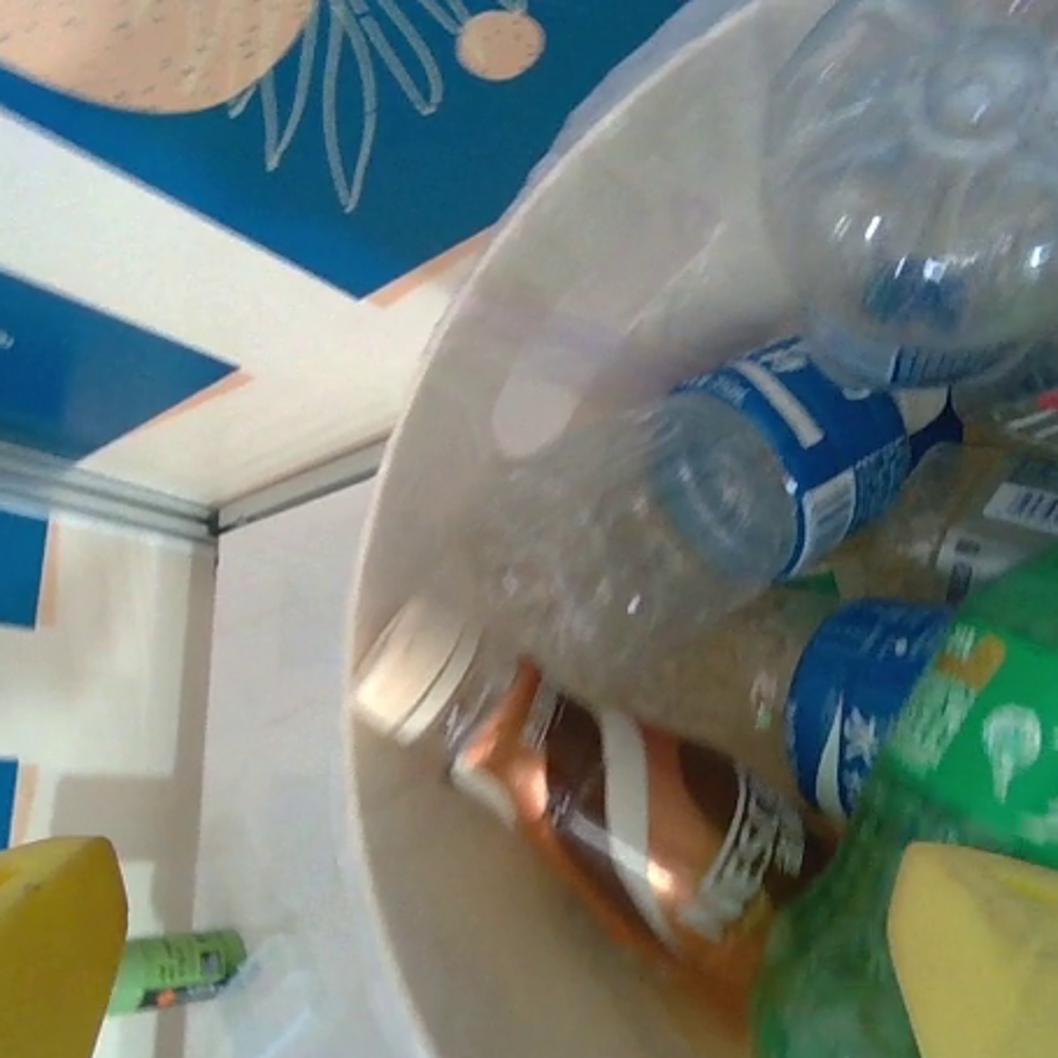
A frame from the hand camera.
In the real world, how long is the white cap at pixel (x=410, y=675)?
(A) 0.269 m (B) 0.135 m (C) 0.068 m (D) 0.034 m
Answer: (D) 0.034 m
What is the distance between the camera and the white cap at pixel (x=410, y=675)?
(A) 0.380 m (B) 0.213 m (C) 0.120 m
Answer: (B) 0.213 m
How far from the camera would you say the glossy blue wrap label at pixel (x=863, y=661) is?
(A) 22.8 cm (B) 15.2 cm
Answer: (A) 22.8 cm
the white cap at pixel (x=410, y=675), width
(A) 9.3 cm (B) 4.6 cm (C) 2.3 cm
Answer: (C) 2.3 cm
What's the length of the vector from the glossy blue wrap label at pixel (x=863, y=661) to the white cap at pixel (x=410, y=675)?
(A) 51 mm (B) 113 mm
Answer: (B) 113 mm
